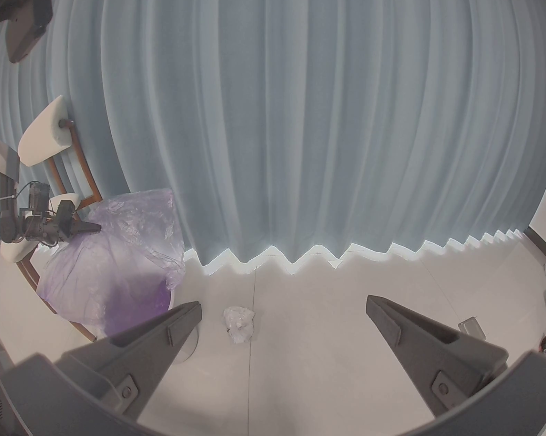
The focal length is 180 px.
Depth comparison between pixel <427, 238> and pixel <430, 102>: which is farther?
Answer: pixel <427, 238>
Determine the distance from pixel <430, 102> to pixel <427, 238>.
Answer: 24.0 inches
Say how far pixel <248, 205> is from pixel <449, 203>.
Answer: 32.5 inches
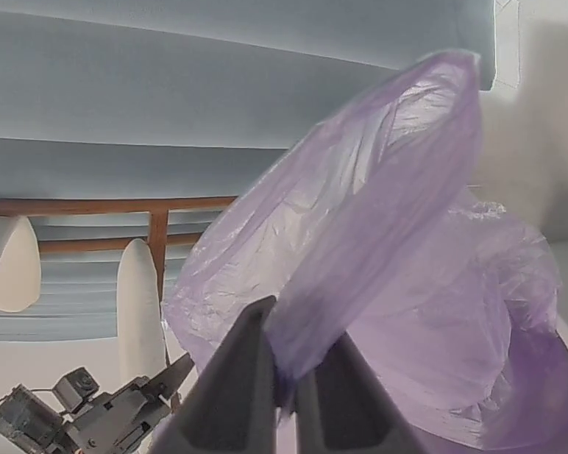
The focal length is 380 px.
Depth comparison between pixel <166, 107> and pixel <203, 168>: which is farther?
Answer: pixel <203, 168>
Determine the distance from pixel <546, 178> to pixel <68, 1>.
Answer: 21.3 inches
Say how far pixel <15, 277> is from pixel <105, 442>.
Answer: 21.0 inches
